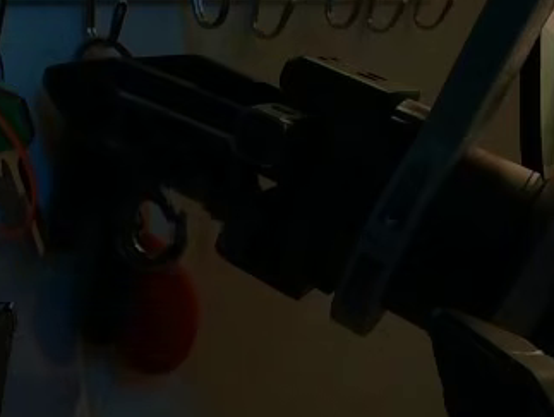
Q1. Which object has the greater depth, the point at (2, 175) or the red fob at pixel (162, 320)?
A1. the red fob at pixel (162, 320)

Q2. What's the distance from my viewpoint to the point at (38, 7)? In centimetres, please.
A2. 17.7 cm

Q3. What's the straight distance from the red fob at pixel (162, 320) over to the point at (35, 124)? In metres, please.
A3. 0.071 m

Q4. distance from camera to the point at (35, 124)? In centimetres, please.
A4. 17.9 cm

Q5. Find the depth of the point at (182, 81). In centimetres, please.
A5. 16.2 cm

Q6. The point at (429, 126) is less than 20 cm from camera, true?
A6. yes

